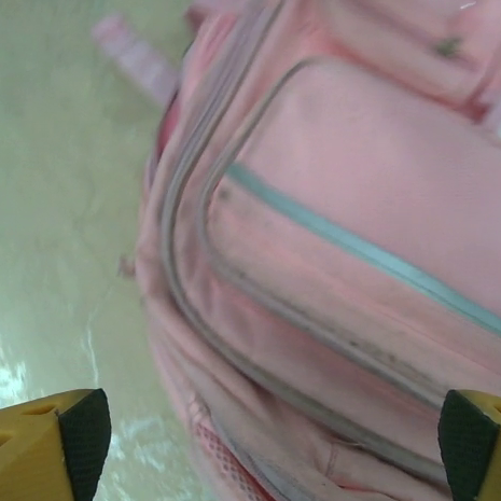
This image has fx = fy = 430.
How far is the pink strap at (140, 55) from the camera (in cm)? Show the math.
True size: about 2.8 cm
Edges: (123, 73), (150, 46)
Size in pixels = sqrt((150 - 123)^2 + (73 - 46)^2) = 38 px
Distance = focal length * true size / size in pixels = 430 * 2.8 / 38 = 31.7 cm
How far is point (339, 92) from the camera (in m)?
0.23
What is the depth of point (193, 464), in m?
0.23
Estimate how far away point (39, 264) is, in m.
0.25
